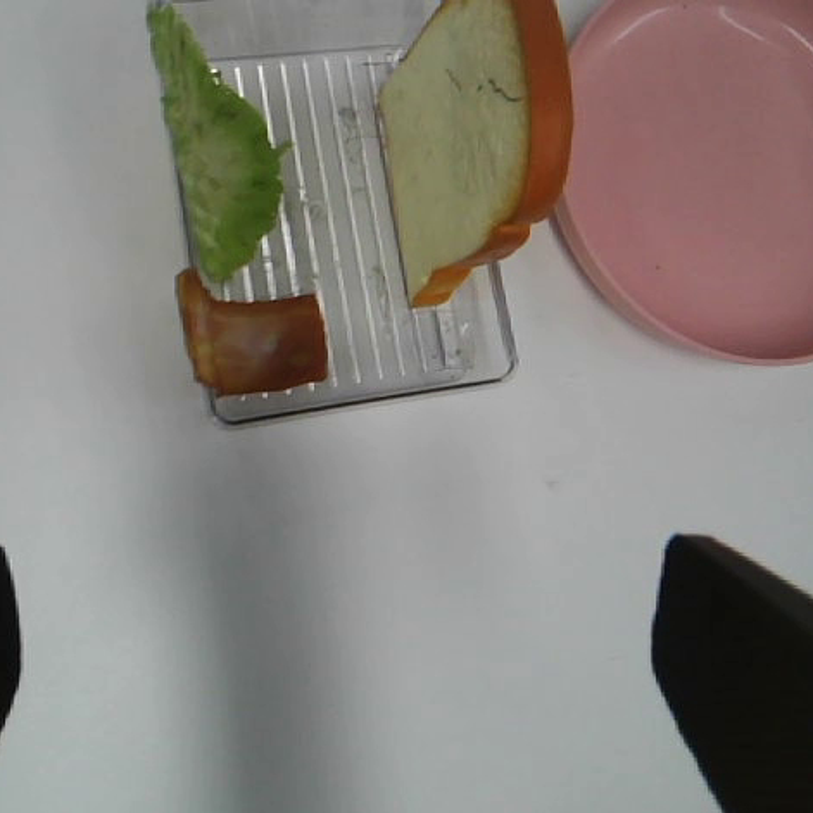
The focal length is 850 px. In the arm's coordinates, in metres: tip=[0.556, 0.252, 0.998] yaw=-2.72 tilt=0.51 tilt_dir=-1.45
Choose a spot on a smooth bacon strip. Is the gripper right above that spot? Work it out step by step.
Smooth bacon strip: at (247, 346)
Going straight down, the gripper lands at: (223, 516)
Gap right in the picture ≈ 0.008 m
Gap up in the picture ≈ 0.077 m
Picture right, in the arm's axes = (cos(yaw), sin(yaw)) = (cos(-2.72), sin(-2.72)) = (-0.912, -0.409)
Picture up, in the arm's axes = (-sin(yaw), cos(yaw)) = (0.409, -0.912)
Move = gap right × picture right + gap up × picture up = 0.008 × (-0.912, -0.409) + 0.077 × (0.409, -0.912) = (0.024, -0.073) m
Goal = tip + move = (0.556, 0.252) + (0.024, -0.073) = (0.580, 0.179) m
Length of the move = √(0.024² + (-0.073)²) = 0.077 m
Lined up (within 0.02 m)? 0.077 ≥ 0.02, so no
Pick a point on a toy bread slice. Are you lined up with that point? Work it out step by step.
Toy bread slice: at (478, 95)
Going straight down, the gripper lands at: (223, 516)
Gap right in the picture ≈ 0.085 m
Gap up in the picture ≈ 0.162 m
Picture right, in the arm's axes = (cos(yaw), sin(yaw)) = (cos(-2.72), sin(-2.72)) = (-0.912, -0.409)
Picture up, in the arm's axes = (-sin(yaw), cos(yaw)) = (0.409, -0.912)
Move = gap right × picture right + gap up × picture up = 0.085 × (-0.912, -0.409) + 0.162 × (0.409, -0.912) = (-0.011, -0.183) m
Goal = tip + move = (0.556, 0.252) + (-0.011, -0.183) = (0.545, 0.069) m
Length of the move = √((-0.011)² + (-0.183)²) = 0.183 m
Lined up (within 0.02 m)? 0.183 ≥ 0.02, so no
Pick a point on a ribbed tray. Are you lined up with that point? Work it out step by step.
Ribbed tray: at (328, 249)
Going straight down, the gripper lands at: (223, 516)
Gap right in the picture ≈ 0.047 m
Gap up in the picture ≈ 0.127 m
Picture right, in the arm's axes = (cos(yaw), sin(yaw)) = (cos(-2.72), sin(-2.72)) = (-0.912, -0.409)
Picture up, in the arm's axes = (-sin(yaw), cos(yaw)) = (0.409, -0.912)
Move = gap right × picture right + gap up × picture up = 0.047 × (-0.912, -0.409) + 0.127 × (0.409, -0.912) = (0.009, -0.135) m
Goal = tip + move = (0.556, 0.252) + (0.009, -0.135) = (0.565, 0.117) m
Length of the move = √(0.009² + (-0.135)²) = 0.135 m
Lined up (within 0.02 m)? 0.135 ≥ 0.02, so no
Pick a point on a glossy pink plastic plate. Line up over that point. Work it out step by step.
Glossy pink plastic plate: at (724, 211)
Going straight down, the gripper lands at: (223, 516)
Gap right in the picture ≈ 0.253 m
Gap up in the picture ≈ 0.159 m
Picture right, in the arm's axes = (cos(yaw), sin(yaw)) = (cos(-2.72), sin(-2.72)) = (-0.912, -0.409)
Picture up, in the arm's axes = (-sin(yaw), cos(yaw)) = (0.409, -0.912)
Move = gap right × picture right + gap up × picture up = 0.253 × (-0.912, -0.409) + 0.159 × (0.409, -0.912) = (-0.166, -0.248) m
Goal = tip + move = (0.556, 0.252) + (-0.166, -0.248) = (0.390, 0.004) m
Length of the move = √((-0.166)² + (-0.248)²) = 0.298 m
Lined up to begin with (within 0.02 m)? 0.298 ≥ 0.02, so no
